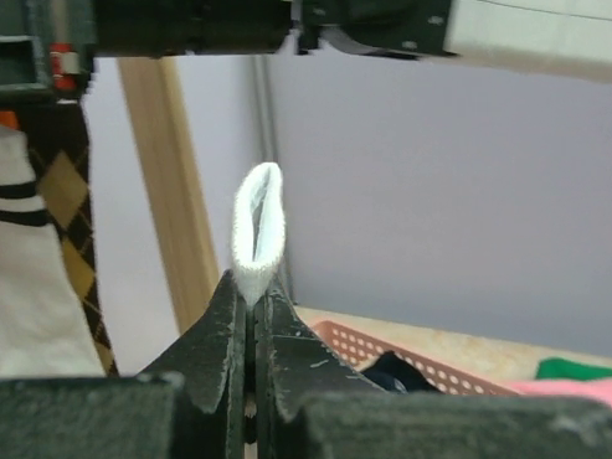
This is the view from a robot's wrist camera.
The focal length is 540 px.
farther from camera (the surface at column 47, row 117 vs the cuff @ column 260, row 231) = The surface at column 47, row 117.
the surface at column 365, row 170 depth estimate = 926mm.
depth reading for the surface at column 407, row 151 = 879mm.
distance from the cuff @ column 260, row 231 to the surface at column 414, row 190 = 775mm.
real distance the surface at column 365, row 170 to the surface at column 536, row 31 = 646mm.
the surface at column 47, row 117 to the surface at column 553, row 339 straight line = 803mm.
